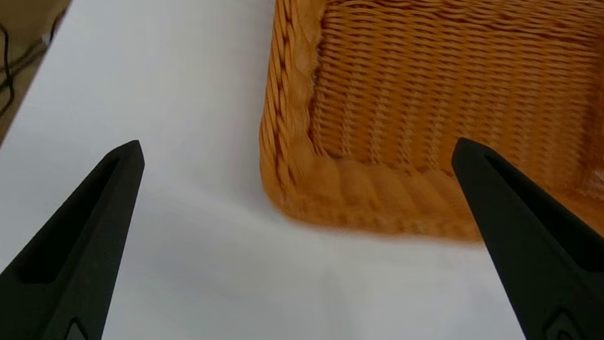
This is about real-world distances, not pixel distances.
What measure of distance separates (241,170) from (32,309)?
254 millimetres

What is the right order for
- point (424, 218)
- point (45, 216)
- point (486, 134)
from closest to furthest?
point (424, 218), point (45, 216), point (486, 134)

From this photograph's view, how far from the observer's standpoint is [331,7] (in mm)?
319

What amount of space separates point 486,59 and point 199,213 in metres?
0.258

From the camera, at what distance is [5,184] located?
0.286 meters

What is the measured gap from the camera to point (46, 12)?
997mm

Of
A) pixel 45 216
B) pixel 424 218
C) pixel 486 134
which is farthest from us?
pixel 486 134

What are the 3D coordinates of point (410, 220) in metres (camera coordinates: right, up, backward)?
(0.064, -0.030, -0.248)

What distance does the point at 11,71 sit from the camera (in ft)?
3.221

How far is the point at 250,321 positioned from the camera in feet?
1.043

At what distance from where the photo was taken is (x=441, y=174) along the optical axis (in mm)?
328

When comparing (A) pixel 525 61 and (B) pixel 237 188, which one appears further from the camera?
(A) pixel 525 61

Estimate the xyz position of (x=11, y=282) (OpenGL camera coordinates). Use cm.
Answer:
(-5.1, -2.0, -6.9)

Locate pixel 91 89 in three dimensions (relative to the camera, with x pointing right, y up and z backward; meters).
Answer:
(-0.158, 0.060, -0.298)

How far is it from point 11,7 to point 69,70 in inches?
37.11

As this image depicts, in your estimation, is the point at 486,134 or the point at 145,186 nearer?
the point at 145,186

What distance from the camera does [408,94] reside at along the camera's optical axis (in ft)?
1.077

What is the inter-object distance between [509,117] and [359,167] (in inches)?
5.19

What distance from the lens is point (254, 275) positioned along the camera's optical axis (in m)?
0.319

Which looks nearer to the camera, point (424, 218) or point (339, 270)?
point (424, 218)

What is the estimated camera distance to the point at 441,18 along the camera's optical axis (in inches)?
13.10

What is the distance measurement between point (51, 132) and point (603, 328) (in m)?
0.328

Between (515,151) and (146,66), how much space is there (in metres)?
0.298
